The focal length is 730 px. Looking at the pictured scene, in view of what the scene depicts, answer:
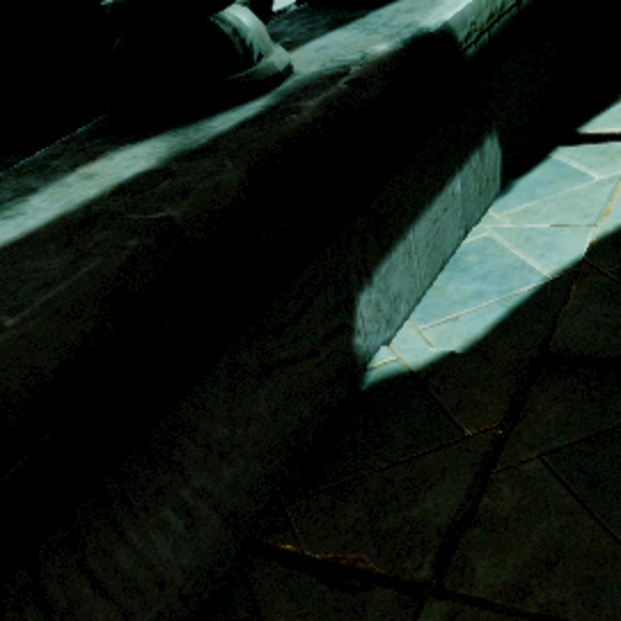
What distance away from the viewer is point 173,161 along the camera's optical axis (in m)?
1.46

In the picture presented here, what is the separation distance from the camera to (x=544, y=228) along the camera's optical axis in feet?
8.50

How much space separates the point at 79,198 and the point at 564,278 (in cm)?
147

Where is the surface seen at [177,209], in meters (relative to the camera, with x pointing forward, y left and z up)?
(1.23, 0.20, 0.15)

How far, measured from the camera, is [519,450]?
1.64 metres

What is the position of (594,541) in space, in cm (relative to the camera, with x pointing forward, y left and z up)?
(136, -57, -45)

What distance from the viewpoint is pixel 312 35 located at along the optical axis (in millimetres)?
2178

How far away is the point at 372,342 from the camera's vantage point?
207cm

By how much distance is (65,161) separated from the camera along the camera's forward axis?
1639mm

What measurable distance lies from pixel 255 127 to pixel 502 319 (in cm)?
97

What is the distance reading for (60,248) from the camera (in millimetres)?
1199

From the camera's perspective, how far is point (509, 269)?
2394mm

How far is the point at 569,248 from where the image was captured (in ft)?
7.94

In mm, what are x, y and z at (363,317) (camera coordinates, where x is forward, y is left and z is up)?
(2015, -146, -28)
